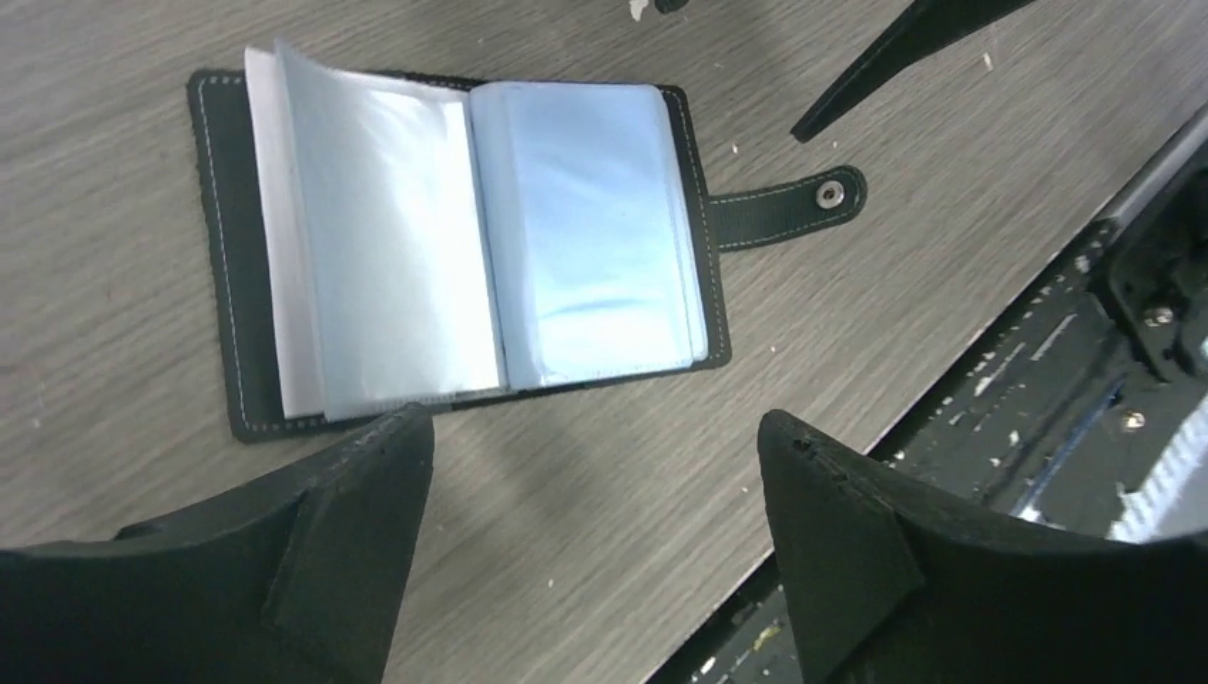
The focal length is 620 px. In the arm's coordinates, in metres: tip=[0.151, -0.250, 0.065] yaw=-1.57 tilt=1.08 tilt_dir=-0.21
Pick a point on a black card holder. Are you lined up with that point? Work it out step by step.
Black card holder: at (748, 220)
Where the gripper would land if it went straight down: (536, 427)
Offset right in the image ≈ 0.078 m
Offset up in the image ≈ 0.077 m
Image right, in the arm's axes = (cos(yaw), sin(yaw)) = (cos(-1.57), sin(-1.57)) = (0.001, -1.000)
Image up, in the arm's axes = (-sin(yaw), cos(yaw)) = (1.000, 0.001)
Move = offset right * image right + offset up * image up = 0.078 * (0.001, -1.000) + 0.077 * (1.000, 0.001) = (0.077, -0.078) m
New position = tip + move = (0.151, -0.250) + (0.077, -0.078) = (0.228, -0.328) m
Distance to move = sqrt(0.077^2 + (-0.078)^2) = 0.110 m
Lined up (within 0.02 m)? 0.110 >= 0.02, so no
